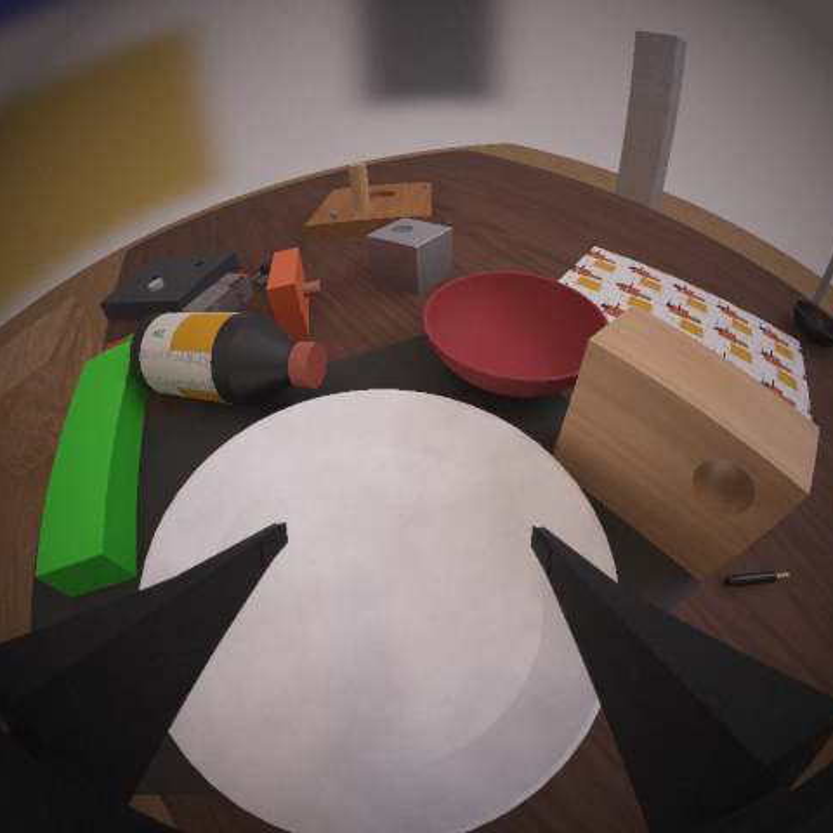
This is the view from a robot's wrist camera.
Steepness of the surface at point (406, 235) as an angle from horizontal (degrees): 5
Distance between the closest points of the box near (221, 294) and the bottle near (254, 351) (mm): 34
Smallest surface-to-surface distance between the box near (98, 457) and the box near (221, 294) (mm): 55
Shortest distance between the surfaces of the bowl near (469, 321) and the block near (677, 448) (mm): 10
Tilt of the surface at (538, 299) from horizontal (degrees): 60
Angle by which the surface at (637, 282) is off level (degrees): 0
